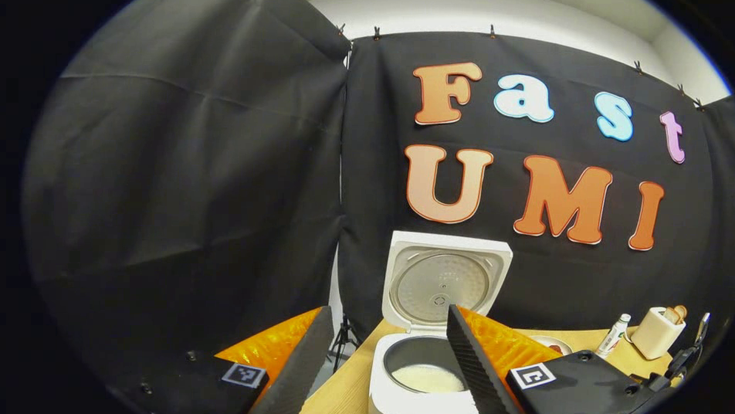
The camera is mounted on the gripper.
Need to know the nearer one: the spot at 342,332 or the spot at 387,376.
spot at 387,376
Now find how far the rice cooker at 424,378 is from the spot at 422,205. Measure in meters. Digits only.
0.636
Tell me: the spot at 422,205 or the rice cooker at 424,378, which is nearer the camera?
rice cooker at 424,378
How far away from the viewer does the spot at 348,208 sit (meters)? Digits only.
0.999
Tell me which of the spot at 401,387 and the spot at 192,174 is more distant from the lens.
spot at 192,174
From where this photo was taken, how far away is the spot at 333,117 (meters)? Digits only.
0.875
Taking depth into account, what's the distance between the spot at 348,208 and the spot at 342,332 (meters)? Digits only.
0.768
